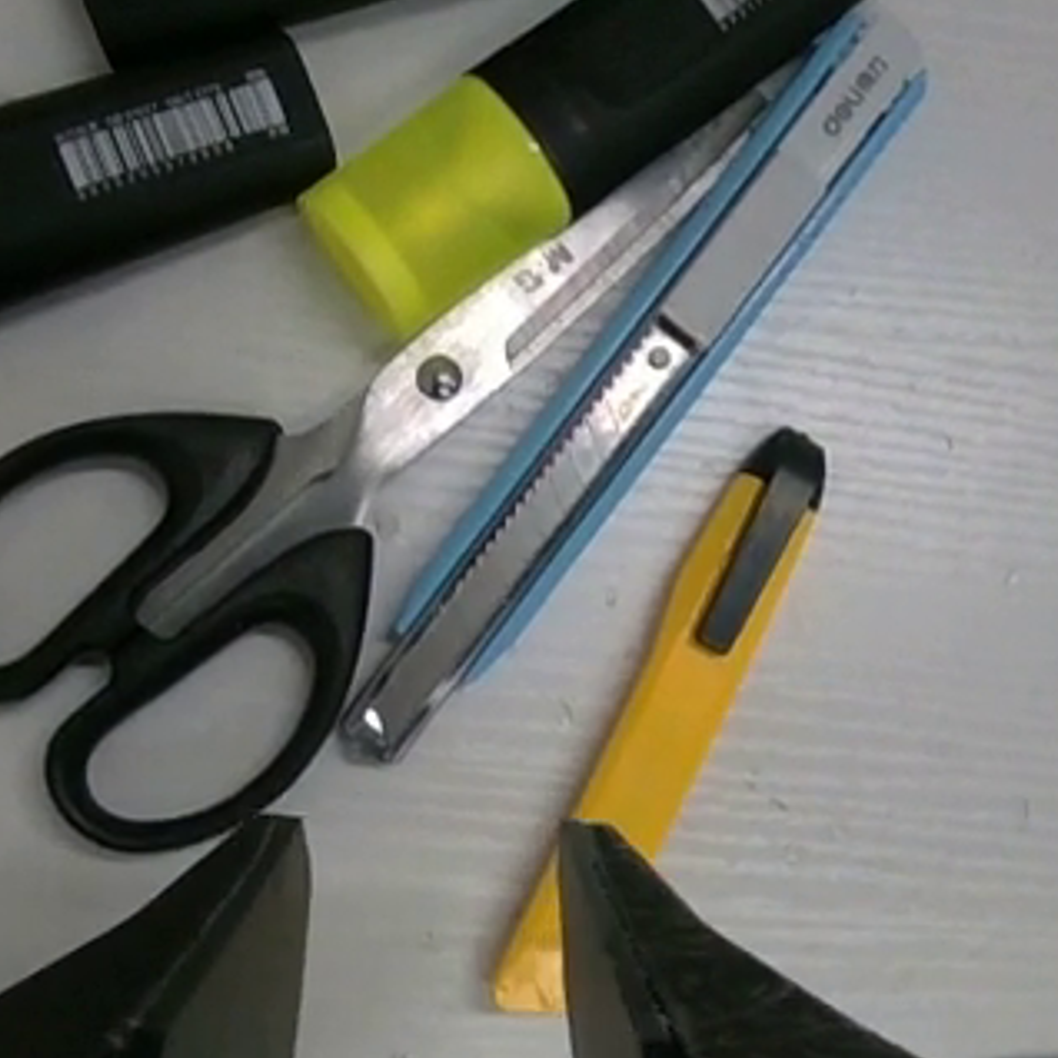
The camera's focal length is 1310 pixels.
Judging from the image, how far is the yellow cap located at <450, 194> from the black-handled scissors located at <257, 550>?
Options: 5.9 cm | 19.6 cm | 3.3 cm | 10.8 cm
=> 5.9 cm
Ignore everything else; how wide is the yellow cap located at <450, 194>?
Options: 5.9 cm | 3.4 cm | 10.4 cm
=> 3.4 cm
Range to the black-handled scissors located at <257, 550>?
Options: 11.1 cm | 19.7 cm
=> 19.7 cm
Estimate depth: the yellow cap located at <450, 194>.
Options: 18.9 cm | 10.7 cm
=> 18.9 cm
